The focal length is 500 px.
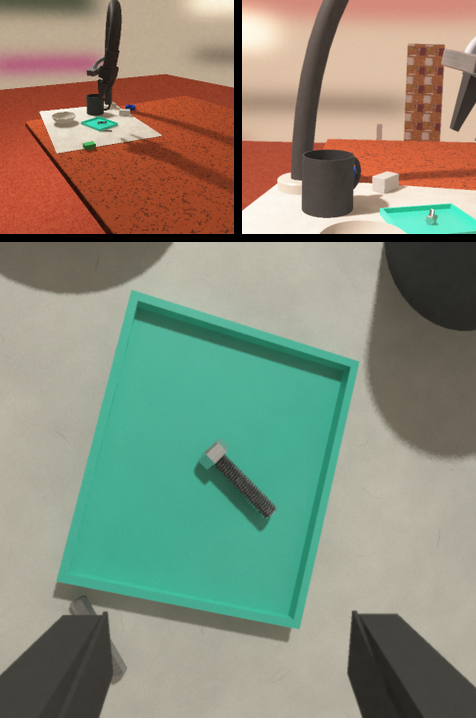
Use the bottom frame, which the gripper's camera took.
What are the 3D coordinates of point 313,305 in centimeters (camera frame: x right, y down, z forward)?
(3.6, -8.4, 24.1)

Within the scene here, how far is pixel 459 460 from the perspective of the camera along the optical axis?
257 millimetres

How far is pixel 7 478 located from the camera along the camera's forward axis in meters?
0.210

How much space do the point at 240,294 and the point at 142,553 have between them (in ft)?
0.417

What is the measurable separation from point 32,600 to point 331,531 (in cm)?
13.8

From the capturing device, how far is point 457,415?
10.14 inches

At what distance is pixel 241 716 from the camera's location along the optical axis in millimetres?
230

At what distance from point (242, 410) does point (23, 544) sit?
0.112m

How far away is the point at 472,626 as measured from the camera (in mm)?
257

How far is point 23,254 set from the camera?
213 millimetres

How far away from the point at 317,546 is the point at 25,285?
171 mm

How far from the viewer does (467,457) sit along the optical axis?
25.8 cm

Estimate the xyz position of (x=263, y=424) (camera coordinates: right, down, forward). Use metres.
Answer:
(0.012, -0.025, 0.232)

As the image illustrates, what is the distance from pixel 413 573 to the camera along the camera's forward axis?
9.86 inches

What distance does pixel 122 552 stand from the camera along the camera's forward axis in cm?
21.7

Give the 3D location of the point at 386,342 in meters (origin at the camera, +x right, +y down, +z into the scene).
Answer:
(0.074, -0.068, 0.249)
